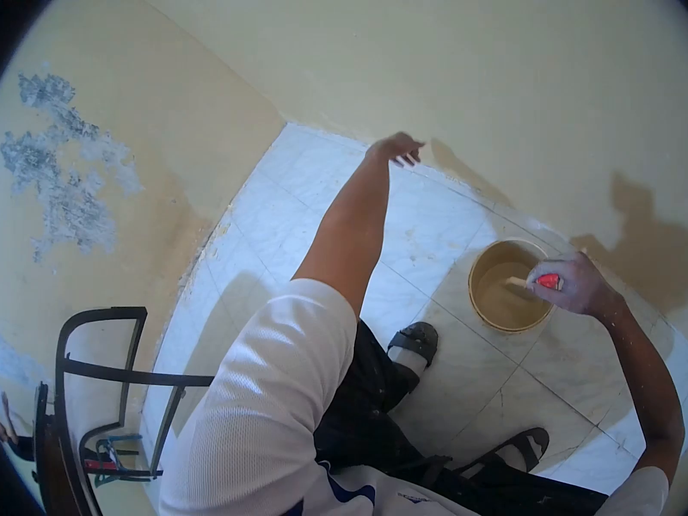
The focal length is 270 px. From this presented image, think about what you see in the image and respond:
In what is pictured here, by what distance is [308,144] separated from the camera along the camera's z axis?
118.3 cm

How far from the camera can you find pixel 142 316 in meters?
0.821

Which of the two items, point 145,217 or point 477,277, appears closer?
point 477,277

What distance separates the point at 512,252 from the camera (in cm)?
54.0

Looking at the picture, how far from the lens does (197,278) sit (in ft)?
4.621

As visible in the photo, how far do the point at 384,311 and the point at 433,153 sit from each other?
47.6 centimetres

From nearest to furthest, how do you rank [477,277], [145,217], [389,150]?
[389,150], [477,277], [145,217]

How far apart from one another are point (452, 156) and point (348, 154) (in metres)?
0.450

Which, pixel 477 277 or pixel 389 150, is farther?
pixel 477 277

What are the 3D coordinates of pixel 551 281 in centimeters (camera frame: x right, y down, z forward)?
(27.0, 3.0, 26.7)

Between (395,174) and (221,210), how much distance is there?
1.046 m

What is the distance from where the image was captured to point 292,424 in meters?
0.138

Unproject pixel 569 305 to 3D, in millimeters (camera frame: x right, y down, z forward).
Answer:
(297, 64, 252)

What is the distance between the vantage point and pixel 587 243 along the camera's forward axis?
1.465 feet

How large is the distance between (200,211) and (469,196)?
4.515 ft

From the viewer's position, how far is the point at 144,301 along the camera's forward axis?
1337 mm

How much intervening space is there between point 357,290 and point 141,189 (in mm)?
1386

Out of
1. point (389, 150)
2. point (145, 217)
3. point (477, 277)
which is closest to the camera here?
point (389, 150)

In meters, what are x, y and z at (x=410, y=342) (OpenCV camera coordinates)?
(0.165, 0.211, 0.625)

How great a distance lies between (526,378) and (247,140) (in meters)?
1.635

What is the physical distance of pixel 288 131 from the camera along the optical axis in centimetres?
132.1

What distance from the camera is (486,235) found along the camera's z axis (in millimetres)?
634
